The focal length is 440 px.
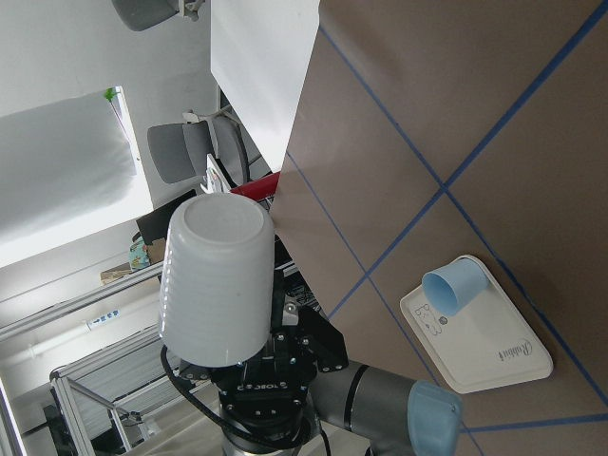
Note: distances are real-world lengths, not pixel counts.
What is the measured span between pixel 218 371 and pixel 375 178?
1.863ft

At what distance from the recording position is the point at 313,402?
50.4 cm

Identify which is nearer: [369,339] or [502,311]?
[502,311]

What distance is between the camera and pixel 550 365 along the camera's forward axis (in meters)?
0.655

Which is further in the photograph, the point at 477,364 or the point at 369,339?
the point at 369,339

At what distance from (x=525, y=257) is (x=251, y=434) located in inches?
17.62

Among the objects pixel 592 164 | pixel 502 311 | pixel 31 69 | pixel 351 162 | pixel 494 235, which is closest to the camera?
pixel 592 164

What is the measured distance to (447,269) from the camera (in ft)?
2.284

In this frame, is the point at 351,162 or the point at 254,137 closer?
the point at 351,162

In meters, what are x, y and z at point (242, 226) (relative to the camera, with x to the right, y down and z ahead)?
(-0.050, 0.000, 0.349)

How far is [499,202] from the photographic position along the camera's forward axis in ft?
2.073

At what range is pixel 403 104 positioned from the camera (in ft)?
2.377

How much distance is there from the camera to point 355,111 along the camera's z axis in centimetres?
84.6

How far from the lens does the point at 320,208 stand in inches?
45.10

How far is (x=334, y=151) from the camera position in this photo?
0.972 m

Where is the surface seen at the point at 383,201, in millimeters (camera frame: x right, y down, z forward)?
(158, -50, 885)

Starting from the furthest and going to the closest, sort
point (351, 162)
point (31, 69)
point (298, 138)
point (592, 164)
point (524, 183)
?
point (31, 69), point (298, 138), point (351, 162), point (524, 183), point (592, 164)

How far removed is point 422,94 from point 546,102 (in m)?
0.203

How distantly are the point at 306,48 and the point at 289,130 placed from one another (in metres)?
0.302

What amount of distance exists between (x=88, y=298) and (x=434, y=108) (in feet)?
3.761

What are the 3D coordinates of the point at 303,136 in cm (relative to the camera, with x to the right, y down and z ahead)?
(-0.4, -22.1, 107.3)

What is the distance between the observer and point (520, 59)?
52.0 cm

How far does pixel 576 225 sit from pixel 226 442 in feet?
1.576
